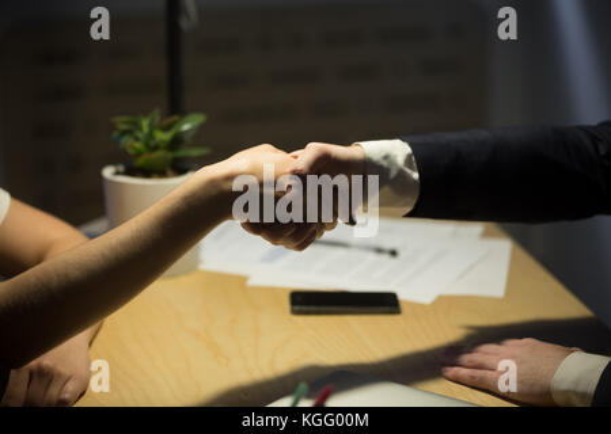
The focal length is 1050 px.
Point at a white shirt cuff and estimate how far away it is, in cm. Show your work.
Location: (393, 174)
Edges: (380, 140), (406, 213)
Span in the image = √((406 - 380)² + (213 - 140)²) = 77 px
Actual span ≈ 9.4 cm
Distance from the camera = focal length · actual span / span in the image = 1050 · 9.4 / 77 = 128.2 cm
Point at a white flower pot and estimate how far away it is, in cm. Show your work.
Location: (139, 201)
Edges: (106, 166), (196, 269)
Span in the image = √((196 - 106)² + (269 - 166)²) = 137 px
Actual span ≈ 18.3 cm
Distance from the camera = focal length · actual span / span in the image = 1050 · 18.3 / 137 = 140.3 cm
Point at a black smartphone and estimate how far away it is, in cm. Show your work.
Location: (342, 303)
Edges: (291, 301), (399, 305)
Span in the image = √((399 - 291)² + (305 - 301)²) = 108 px
Actual span ≈ 13.9 cm
Distance from the camera = focal length · actual span / span in the image = 1050 · 13.9 / 108 = 135.1 cm
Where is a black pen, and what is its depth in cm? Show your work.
Location: (360, 246)
Edges: (314, 242), (398, 252)
Span in the image = √((398 - 314)² + (252 - 242)²) = 85 px
Actual span ≈ 12.3 cm
Distance from the camera = focal length · actual span / span in the image = 1050 · 12.3 / 85 = 151.9 cm
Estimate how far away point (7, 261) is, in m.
1.33
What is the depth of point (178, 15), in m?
1.58
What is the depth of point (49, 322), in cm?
107.6
